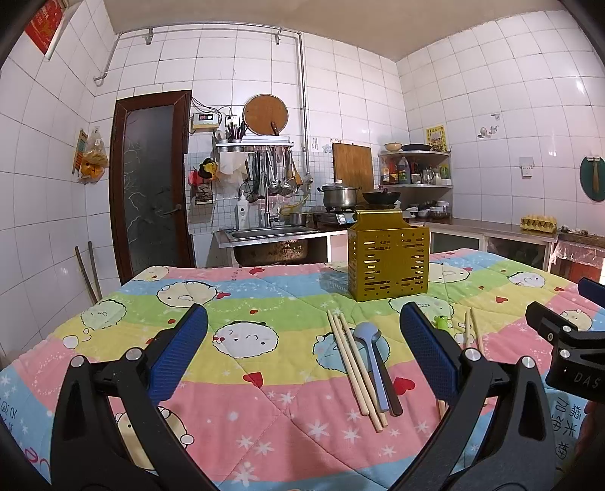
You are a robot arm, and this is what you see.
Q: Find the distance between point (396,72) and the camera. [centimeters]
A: 216.1
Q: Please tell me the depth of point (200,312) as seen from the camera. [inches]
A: 3.9
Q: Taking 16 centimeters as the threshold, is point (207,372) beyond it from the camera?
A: yep
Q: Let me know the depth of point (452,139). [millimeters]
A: 1807
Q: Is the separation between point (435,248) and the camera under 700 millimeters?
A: nope
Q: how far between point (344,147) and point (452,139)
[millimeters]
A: 1127
